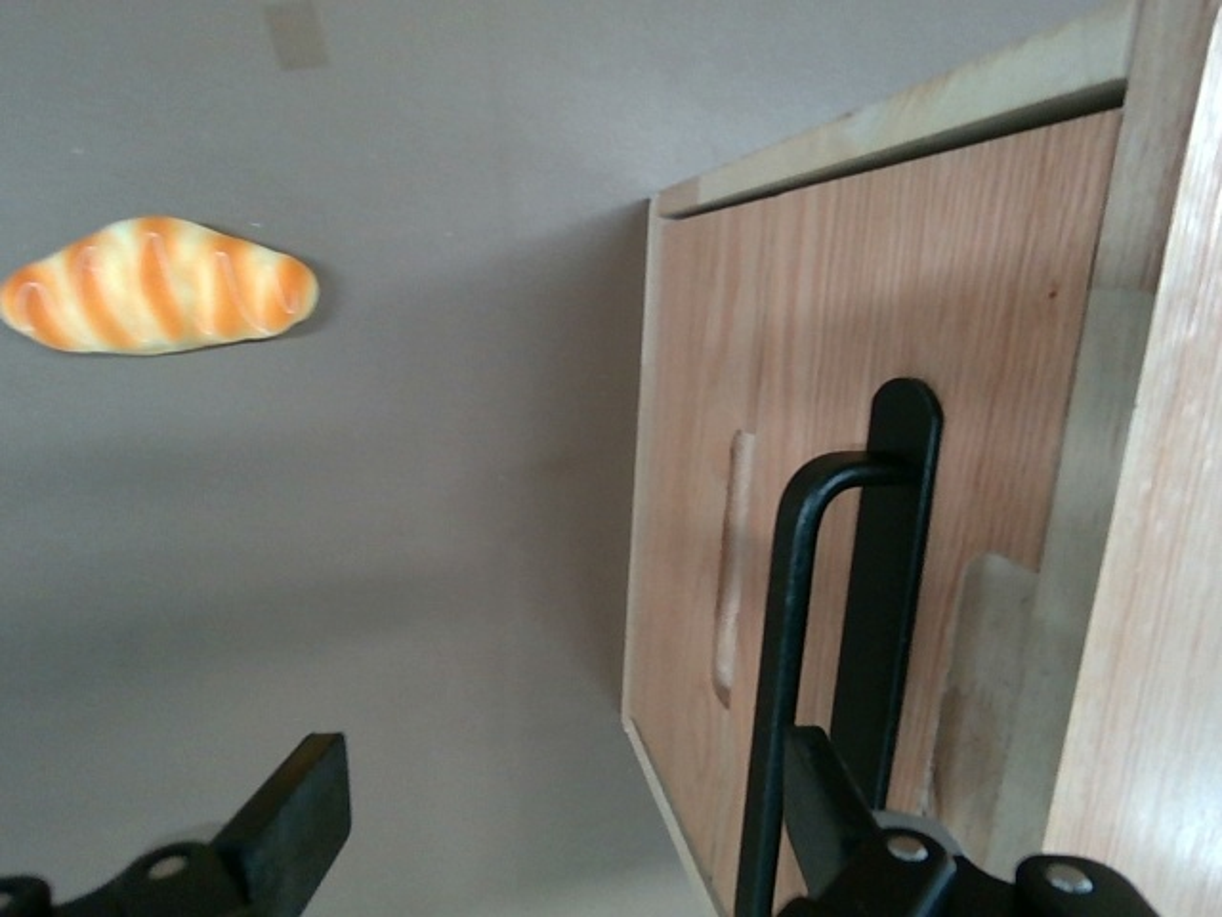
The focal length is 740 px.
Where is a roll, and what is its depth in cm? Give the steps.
Position in the image: (157, 283)
Edge pixels: (160, 216), (160, 354)
Size in pixels = 354 − 216 = 138 px
Real size ≈ 6.4 cm
Depth = focal length × real size / size in pixels = 740 × 6.4 / 138 = 34.3 cm
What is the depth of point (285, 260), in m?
0.367
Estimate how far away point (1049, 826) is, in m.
0.150
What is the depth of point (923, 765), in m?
0.191
